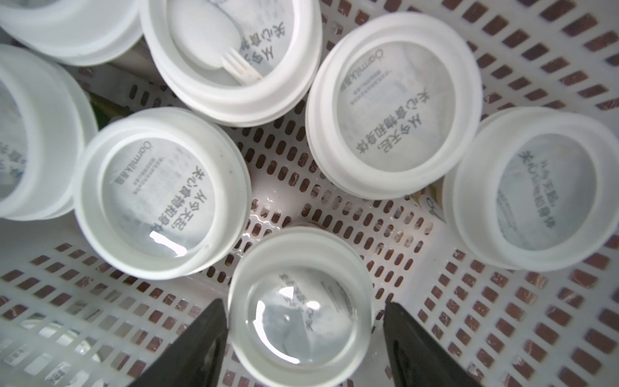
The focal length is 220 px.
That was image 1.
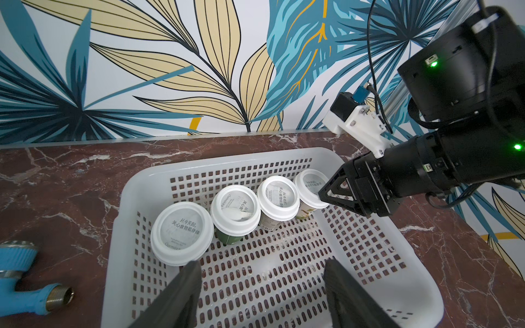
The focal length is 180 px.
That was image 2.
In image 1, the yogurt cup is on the left.
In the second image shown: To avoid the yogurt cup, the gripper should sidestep right.
